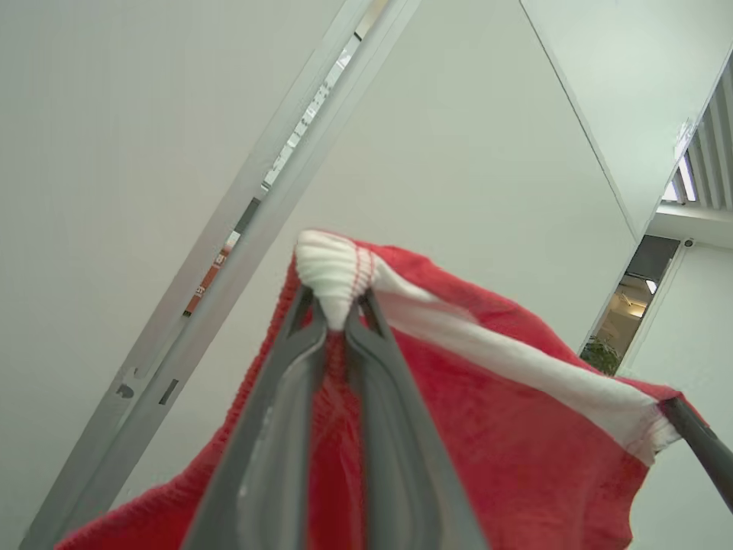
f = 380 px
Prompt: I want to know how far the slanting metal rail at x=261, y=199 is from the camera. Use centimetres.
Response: about 43.5 centimetres

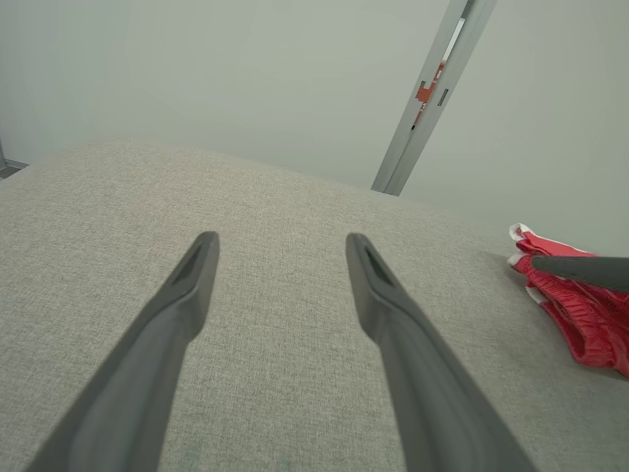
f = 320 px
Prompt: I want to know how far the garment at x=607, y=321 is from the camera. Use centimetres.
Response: about 28.3 centimetres

